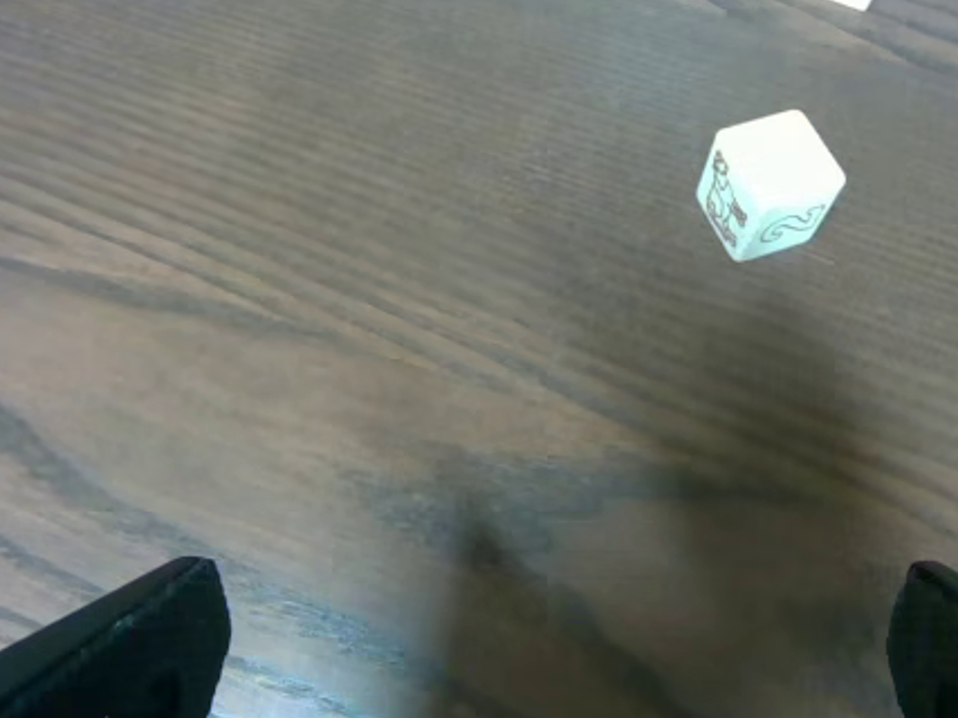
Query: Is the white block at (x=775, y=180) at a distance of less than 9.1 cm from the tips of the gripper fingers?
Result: nope
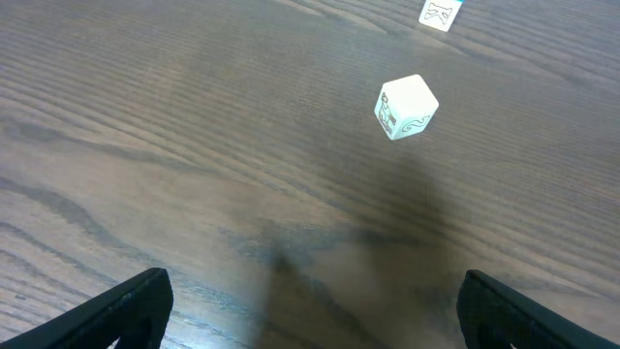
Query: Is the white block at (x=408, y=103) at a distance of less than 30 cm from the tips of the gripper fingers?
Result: yep
